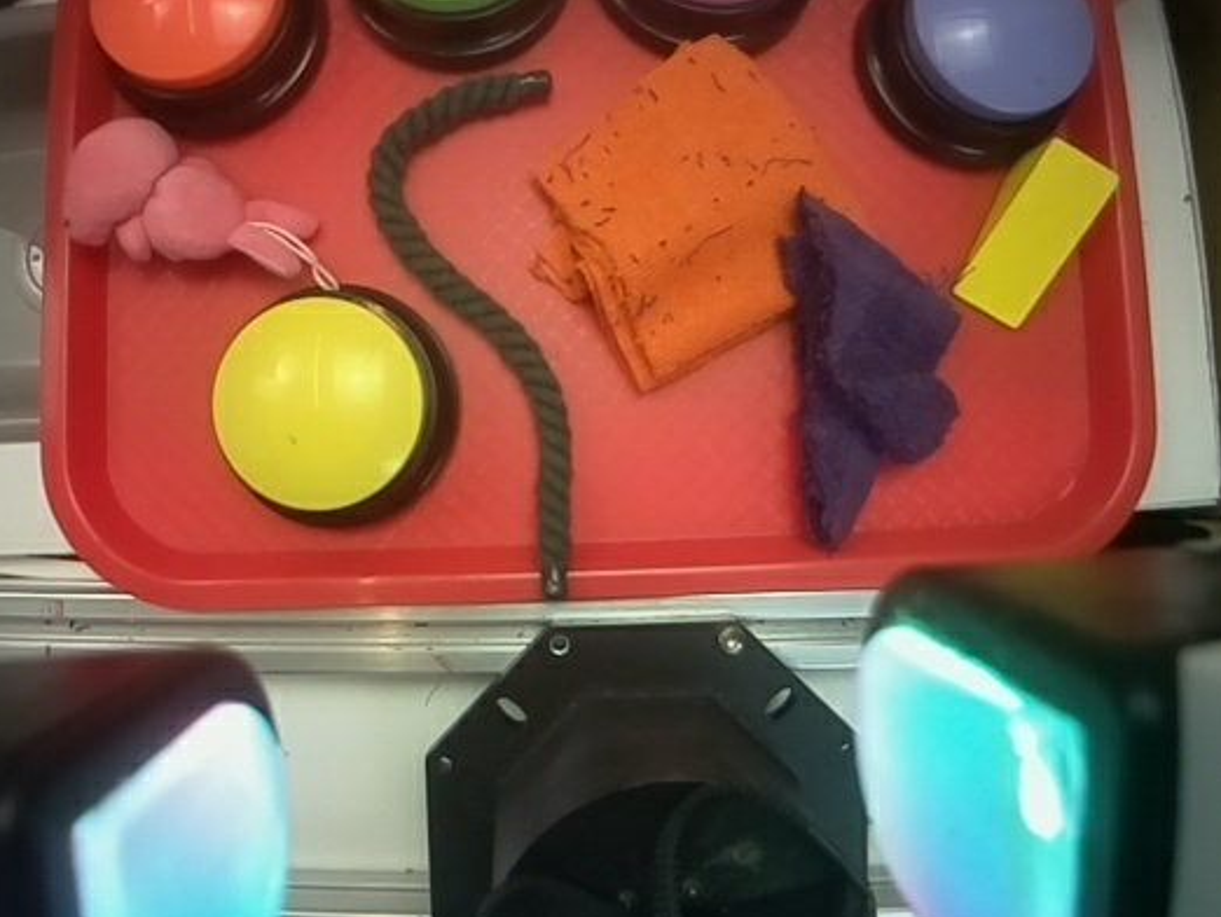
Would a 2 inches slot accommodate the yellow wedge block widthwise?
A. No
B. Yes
B
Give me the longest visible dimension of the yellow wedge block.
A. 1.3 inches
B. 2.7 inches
B
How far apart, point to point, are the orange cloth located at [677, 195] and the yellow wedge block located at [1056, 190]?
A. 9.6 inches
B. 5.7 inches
B
